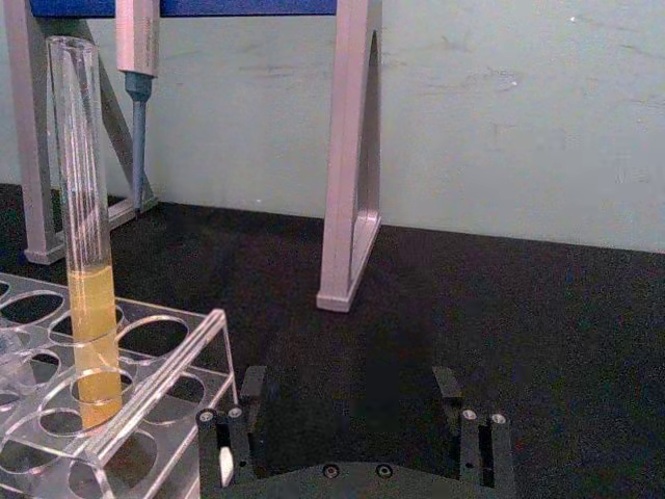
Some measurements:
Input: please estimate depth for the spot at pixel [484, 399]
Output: 23.9 cm or so.
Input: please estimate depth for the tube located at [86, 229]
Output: 17.1 cm or so.
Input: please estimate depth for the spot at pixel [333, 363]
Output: 26.5 cm or so.
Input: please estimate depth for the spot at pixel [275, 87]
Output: 42.8 cm or so.
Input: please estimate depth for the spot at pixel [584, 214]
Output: 40.8 cm or so.
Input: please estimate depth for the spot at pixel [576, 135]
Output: 38.0 cm or so.
